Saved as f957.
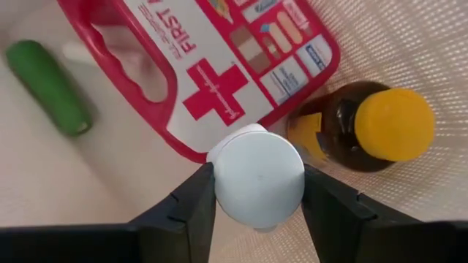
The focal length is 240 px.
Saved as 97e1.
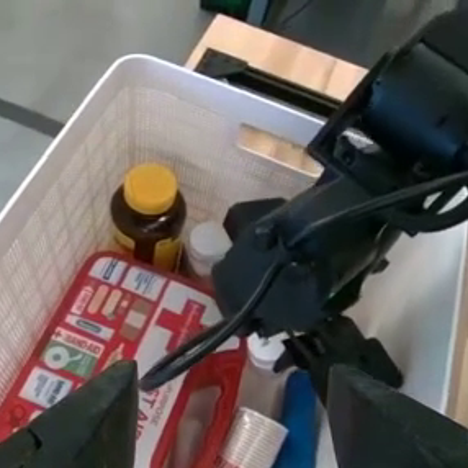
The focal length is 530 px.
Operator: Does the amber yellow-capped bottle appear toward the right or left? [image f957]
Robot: right
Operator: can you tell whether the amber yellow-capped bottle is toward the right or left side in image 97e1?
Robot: left
